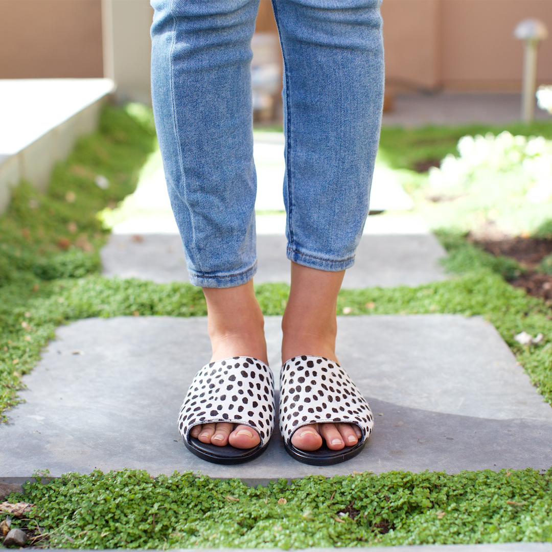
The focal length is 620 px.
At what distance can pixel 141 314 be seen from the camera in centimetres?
155

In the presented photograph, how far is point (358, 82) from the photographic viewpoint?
100 centimetres

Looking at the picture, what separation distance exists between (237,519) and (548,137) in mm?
3236

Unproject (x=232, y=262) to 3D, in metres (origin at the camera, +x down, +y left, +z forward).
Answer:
(-0.02, 0.07, 1.04)

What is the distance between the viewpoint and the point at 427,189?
274 cm

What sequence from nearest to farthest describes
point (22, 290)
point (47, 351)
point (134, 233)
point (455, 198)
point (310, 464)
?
point (310, 464) < point (47, 351) < point (22, 290) < point (134, 233) < point (455, 198)

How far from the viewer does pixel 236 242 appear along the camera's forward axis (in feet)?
3.38

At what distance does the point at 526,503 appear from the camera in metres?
0.86

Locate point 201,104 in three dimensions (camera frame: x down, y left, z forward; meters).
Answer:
(-0.26, 0.12, 0.96)

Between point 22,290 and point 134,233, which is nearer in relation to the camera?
point 22,290

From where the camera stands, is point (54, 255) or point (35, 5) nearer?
point (54, 255)

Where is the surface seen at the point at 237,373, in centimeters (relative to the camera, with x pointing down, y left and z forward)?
(17, 7, 106)

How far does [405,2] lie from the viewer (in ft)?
19.1

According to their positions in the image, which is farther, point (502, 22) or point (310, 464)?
point (502, 22)

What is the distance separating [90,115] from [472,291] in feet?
7.96

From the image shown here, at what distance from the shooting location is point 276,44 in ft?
15.7

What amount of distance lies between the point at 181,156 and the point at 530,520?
2.36 ft

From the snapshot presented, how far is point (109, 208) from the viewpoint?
8.12 ft

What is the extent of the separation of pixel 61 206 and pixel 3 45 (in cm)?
487

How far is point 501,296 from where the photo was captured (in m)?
1.60

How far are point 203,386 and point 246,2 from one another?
0.63 meters

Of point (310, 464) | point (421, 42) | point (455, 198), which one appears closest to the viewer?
point (310, 464)

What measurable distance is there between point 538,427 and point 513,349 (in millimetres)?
325
